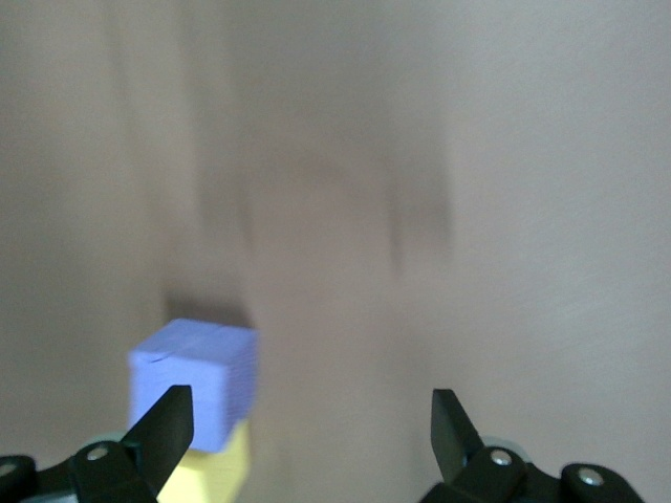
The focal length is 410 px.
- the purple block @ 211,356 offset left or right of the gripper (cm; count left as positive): 6.7
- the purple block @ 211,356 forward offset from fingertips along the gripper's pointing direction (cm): 8.0
